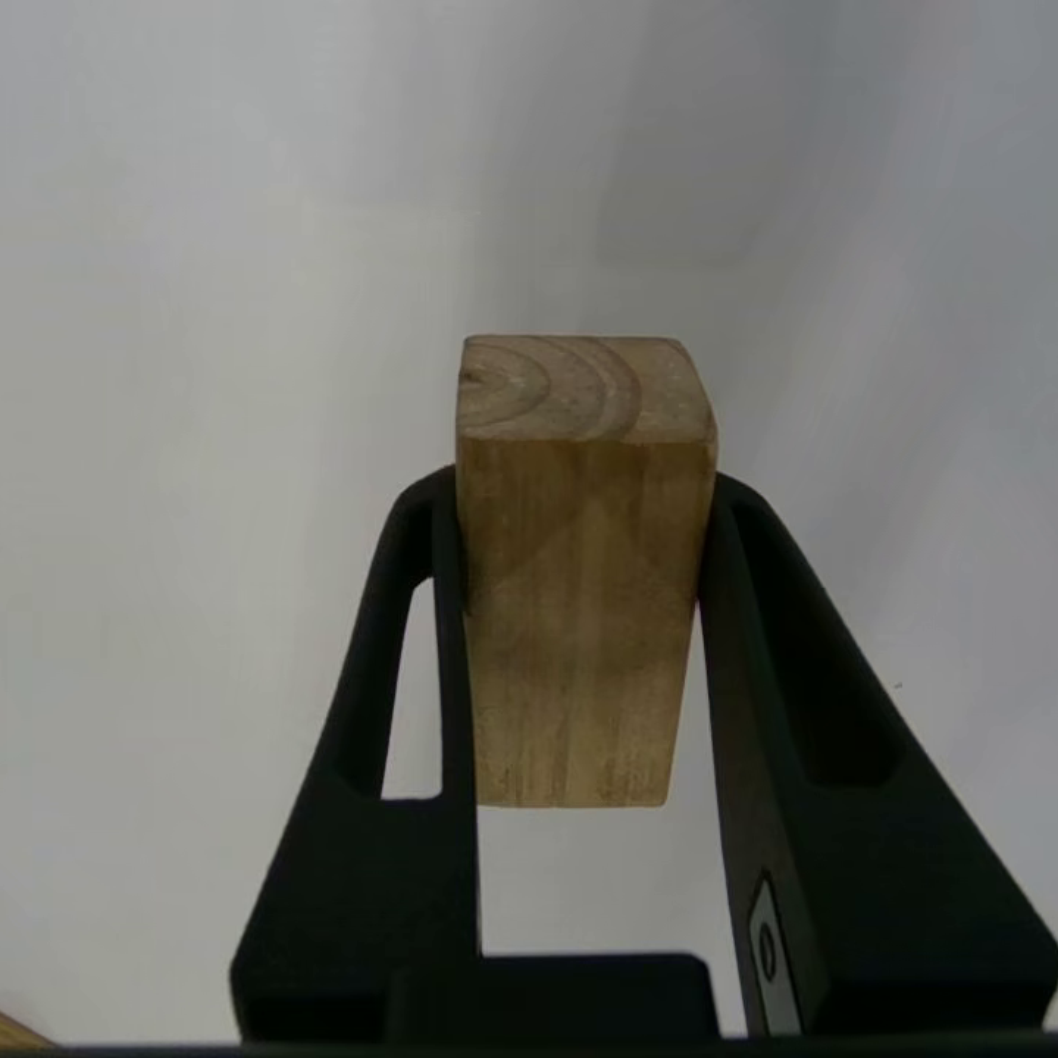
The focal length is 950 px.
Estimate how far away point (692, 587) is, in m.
0.11
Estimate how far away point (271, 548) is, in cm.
22.7
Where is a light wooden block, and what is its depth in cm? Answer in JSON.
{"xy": [584, 409], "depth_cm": 10.6}
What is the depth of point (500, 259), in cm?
18.8
